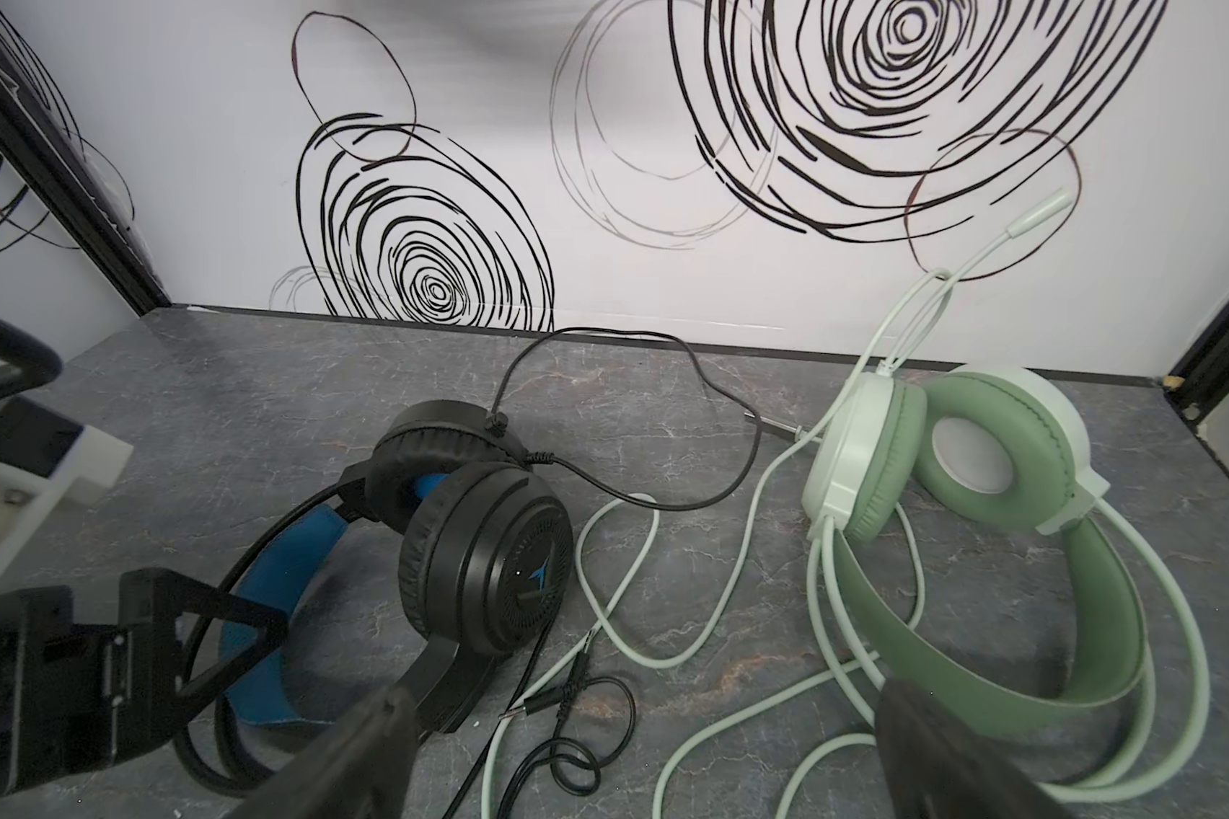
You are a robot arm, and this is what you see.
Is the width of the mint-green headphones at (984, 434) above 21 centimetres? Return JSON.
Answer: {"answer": false}
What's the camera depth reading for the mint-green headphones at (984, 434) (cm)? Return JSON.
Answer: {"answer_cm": 29.7}
